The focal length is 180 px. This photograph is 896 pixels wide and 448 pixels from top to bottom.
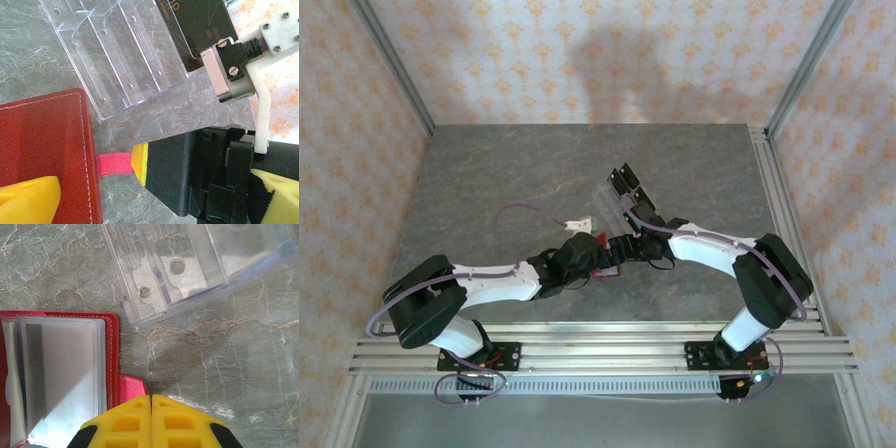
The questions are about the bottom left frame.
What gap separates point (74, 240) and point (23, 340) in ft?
0.242

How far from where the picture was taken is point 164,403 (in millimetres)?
81

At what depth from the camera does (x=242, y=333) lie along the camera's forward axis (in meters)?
0.101

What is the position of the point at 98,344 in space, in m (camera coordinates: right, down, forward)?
(-0.031, 0.006, 0.108)

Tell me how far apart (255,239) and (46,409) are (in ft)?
0.532

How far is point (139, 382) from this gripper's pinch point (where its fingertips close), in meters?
0.028

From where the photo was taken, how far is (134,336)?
11.9 cm

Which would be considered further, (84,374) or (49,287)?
(49,287)

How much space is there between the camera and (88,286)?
0.405 feet

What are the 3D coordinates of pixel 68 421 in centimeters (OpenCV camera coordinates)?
(-5.5, 5.8, 12.0)

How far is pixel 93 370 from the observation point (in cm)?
11.1

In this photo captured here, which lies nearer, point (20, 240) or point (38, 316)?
point (38, 316)

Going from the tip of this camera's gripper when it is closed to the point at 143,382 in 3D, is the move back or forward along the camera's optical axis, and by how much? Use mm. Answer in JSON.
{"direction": "forward", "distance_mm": 26}

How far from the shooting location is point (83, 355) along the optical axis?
110 mm

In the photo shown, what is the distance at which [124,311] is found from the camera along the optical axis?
11.9 cm

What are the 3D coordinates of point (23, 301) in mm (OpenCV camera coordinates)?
(-99, -26, 140)

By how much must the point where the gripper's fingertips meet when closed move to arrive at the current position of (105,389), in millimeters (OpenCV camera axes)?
(-29, -1, 21)

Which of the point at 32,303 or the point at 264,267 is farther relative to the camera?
the point at 32,303

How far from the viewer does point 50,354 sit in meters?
0.114

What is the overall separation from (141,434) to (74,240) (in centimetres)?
12.5

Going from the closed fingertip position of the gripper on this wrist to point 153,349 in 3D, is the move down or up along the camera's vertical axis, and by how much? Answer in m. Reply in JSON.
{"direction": "up", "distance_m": 0.026}

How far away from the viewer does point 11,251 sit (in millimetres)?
138

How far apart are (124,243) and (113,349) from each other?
0.067 m

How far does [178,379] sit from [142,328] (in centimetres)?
3.9

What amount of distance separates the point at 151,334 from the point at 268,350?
0.067m
